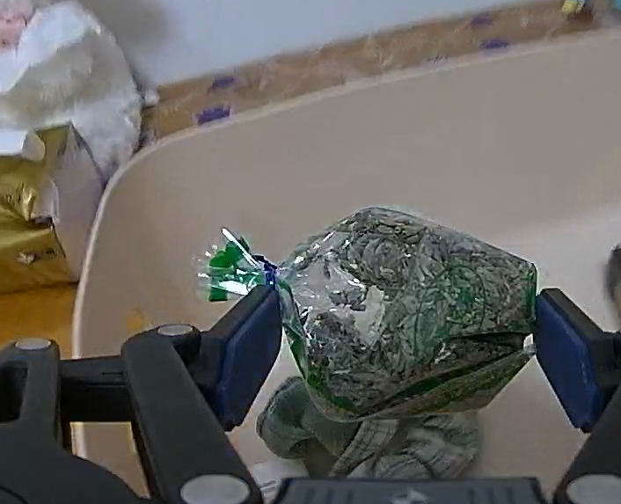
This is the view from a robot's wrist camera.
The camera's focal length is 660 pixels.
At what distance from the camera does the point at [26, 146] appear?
14.5 in.
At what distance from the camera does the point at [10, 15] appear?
16.1 in.
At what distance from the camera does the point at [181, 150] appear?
11.1 in.
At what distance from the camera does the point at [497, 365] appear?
5.5 in.
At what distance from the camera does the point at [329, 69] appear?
22.1 in.
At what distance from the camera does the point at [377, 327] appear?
5.6 in.
